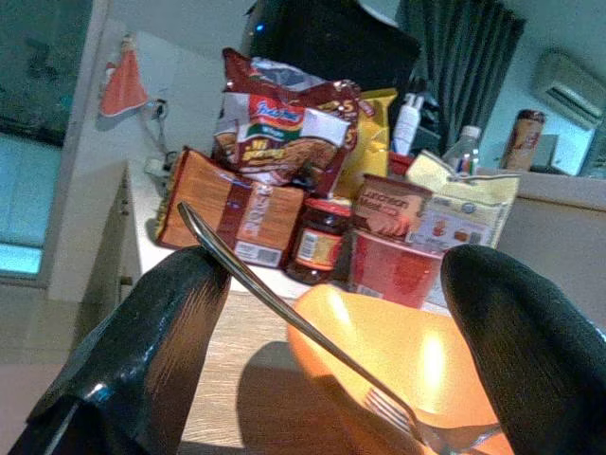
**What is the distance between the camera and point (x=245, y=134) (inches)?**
19.0 inches.

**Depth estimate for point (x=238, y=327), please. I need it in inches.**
11.8 inches.

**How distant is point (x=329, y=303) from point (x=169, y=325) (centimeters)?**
18.9 centimeters.

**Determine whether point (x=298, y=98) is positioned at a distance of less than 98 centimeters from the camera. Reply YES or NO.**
YES.

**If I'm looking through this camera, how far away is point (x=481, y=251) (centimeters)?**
9.0 centimeters.

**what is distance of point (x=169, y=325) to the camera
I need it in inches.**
2.6 inches.

